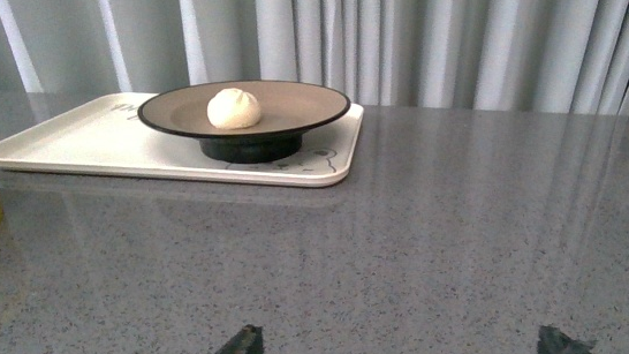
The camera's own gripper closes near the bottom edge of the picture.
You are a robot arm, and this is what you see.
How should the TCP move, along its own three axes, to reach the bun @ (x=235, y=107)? left: 13.8 cm, down: 5.8 cm, forward: 42.3 cm
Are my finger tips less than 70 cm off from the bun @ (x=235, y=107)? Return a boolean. true
